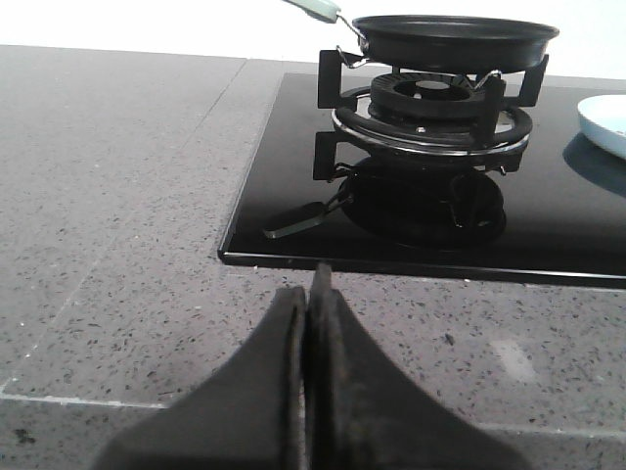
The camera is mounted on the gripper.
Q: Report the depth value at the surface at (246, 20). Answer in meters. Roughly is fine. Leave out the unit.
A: 0.67
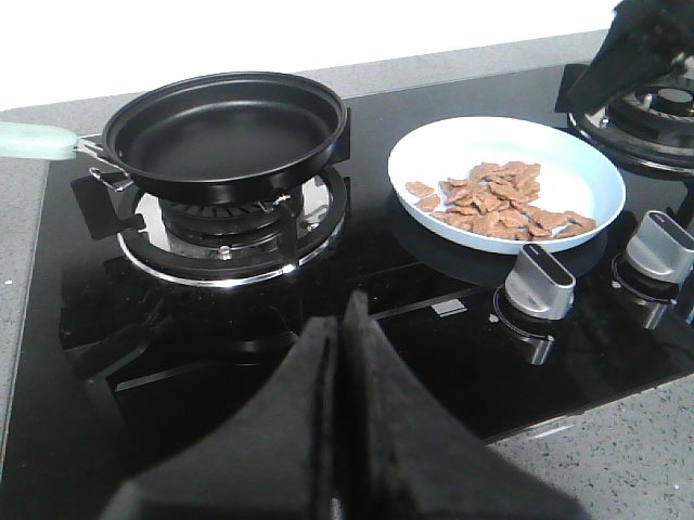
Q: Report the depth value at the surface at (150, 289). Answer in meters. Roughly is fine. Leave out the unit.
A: 0.37
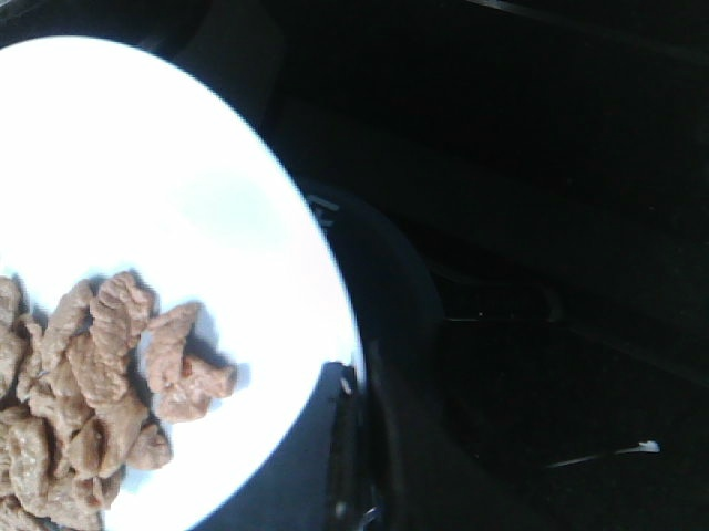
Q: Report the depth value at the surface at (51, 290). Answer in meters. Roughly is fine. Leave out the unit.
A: 0.18
